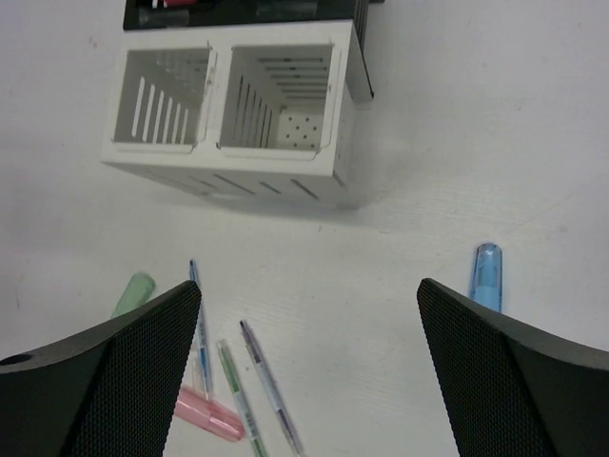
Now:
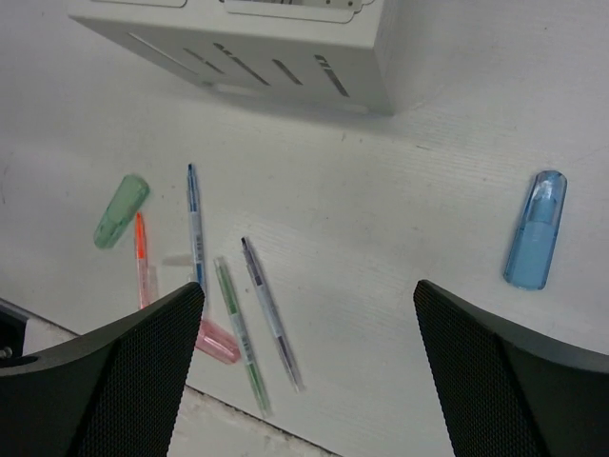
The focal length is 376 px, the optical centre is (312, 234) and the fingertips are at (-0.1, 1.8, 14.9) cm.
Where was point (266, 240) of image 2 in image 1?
[262, 321]
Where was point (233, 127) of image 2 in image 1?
[227, 226]
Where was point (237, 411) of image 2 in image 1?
out of view
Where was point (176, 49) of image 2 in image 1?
[182, 176]
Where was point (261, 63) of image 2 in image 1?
[249, 183]
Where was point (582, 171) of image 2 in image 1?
[513, 242]
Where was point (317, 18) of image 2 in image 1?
[289, 157]
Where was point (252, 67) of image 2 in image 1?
[242, 185]
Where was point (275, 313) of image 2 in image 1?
[274, 387]
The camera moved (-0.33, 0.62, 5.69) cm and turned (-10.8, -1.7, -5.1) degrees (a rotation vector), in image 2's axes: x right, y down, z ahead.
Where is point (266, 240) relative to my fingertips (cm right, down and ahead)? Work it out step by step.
Match in image 1: (262, 321)
Lens distortion: small
With the camera's turn undone = (262, 321) rotated by (10.8, 1.7, 5.1) degrees = (270, 244)
Shift in x = 270 - 266 = 4 px, too small to triangulate
Depth by eye ≈ 33.3 cm
Right of the camera = (x - centre x) × depth / focal length = (266 - 312) × 33.3 / 376 = -4.1 cm
Down from the camera = (y - centre y) × depth / focal length = (240 - 234) × 33.3 / 376 = 0.5 cm
From the fingertips = (right, down, depth) - fingertips = (-4.1, 0.5, 33.3) - (-0.1, 1.8, 14.9) = (-4.0, -1.3, 18.4) cm
Would the fingertips close on that exact spot? no
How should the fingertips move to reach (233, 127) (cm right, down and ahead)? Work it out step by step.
Match in image 1: (227, 226)
Lens distortion: small, but there's too little parallax to triangulate reliably
Depth by eye ≈ 33.5 cm
Right of the camera = (x - centre x) × depth / focal length = (233 - 312) × 33.5 / 376 = -7.0 cm
Down from the camera = (y - centre y) × depth / focal length = (127 - 234) × 33.5 / 376 = -9.5 cm
From the fingertips = (right, down, depth) - fingertips = (-7.0, -9.5, 33.5) - (-0.1, 1.8, 14.9) = (-6.9, -11.3, 18.6) cm
Would the fingertips close on that exact spot? no
